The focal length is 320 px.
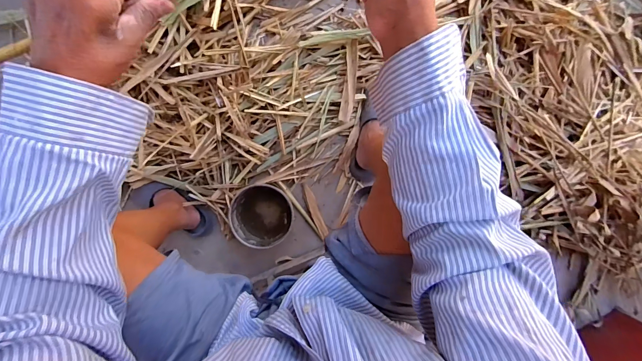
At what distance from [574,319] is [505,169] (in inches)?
18.84

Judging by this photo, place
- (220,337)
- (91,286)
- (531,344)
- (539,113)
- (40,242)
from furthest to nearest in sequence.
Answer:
(539,113) → (220,337) → (91,286) → (40,242) → (531,344)

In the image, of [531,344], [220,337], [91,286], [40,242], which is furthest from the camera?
[220,337]

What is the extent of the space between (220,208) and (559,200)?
0.86 m

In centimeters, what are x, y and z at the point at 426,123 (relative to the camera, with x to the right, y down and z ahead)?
(10.5, -5.7, 31.9)

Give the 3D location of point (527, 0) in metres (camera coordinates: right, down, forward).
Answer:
(0.503, -0.437, 0.780)

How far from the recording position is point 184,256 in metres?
0.88

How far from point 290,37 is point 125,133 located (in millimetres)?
573

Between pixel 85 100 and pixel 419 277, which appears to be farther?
pixel 419 277

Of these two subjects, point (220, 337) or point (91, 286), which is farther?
point (220, 337)

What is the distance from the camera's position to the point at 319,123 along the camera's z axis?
2.752 feet

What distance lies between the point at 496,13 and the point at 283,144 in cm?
63.0

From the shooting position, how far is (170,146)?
0.79m

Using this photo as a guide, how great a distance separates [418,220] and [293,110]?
552mm

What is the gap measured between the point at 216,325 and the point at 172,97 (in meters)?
0.53

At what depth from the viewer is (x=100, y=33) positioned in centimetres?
27.2

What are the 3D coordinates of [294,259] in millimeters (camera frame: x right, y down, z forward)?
(-70, 212, 864)

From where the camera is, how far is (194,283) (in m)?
0.52

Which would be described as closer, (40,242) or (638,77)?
(40,242)

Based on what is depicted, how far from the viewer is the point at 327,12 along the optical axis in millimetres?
832

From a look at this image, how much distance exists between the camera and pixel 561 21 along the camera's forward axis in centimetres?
78.3

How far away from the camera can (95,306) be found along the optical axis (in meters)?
0.32

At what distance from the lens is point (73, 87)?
26.9 cm
